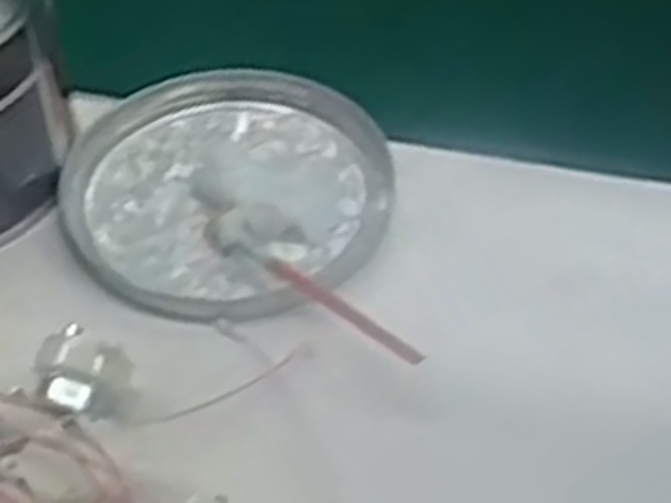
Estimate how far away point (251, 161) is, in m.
0.526
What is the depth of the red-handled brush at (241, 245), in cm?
49.2
